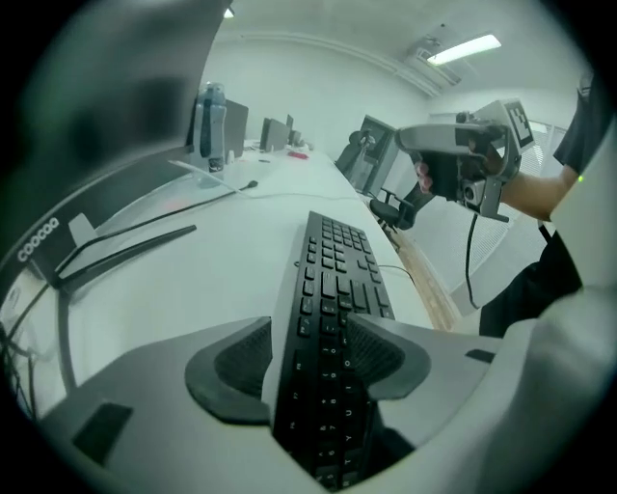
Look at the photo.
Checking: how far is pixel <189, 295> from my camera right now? It's about 128 mm away.
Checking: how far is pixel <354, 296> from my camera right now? It's about 158 mm away.
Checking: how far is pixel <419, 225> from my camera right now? It's about 2088 mm away.
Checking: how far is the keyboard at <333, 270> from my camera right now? It's about 183 mm away.
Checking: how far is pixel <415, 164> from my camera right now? It's about 149 mm away.
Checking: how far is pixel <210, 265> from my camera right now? It's about 165 mm away.
